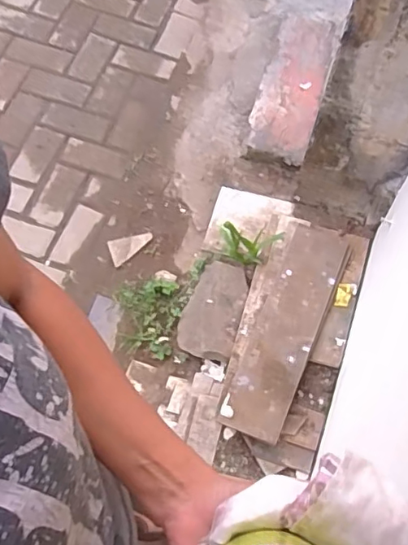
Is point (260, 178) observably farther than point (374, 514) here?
Yes

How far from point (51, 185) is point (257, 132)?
64.3cm

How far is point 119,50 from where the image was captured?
200.2 cm

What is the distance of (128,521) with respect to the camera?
423mm

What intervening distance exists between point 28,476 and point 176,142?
164.8 centimetres

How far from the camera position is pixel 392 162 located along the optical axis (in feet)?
4.36

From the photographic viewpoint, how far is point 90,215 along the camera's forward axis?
1699 mm

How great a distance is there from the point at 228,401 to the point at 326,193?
66.4 cm

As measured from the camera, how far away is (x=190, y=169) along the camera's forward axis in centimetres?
175.1

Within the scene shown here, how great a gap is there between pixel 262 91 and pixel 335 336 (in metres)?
0.86

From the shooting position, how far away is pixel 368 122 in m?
1.25

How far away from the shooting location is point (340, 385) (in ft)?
4.46

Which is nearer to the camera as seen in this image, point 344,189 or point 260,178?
point 344,189

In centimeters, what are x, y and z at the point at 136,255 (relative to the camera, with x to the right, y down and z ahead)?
(-18.8, -4.5, 164.8)

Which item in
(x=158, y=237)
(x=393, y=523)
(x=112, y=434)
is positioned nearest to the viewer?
(x=393, y=523)

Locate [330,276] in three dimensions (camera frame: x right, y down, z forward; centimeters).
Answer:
(35.8, 1.5, 147.7)

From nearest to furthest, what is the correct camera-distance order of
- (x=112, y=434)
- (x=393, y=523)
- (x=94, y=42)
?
(x=393, y=523) < (x=112, y=434) < (x=94, y=42)

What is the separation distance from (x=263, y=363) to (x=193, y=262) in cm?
42.0

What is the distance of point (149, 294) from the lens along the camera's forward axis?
1578 mm

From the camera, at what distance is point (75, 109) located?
1.88 meters

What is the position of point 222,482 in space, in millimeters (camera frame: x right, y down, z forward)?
(14, 154, 383)

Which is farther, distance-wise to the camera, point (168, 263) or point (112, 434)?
point (168, 263)

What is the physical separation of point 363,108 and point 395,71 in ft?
0.41
